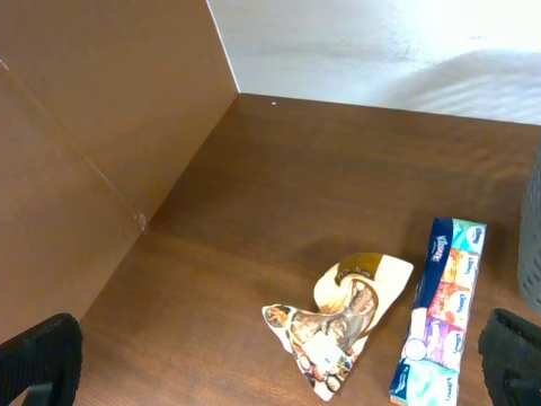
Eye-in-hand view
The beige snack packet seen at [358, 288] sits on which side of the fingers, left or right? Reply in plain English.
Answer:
For the beige snack packet, it's right.
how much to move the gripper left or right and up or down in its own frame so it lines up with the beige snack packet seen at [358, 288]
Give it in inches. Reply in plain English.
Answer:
Move 3.3 inches to the right and 10.3 inches down.
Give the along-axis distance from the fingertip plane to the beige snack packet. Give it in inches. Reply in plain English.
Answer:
About 13.5 inches, forward only.
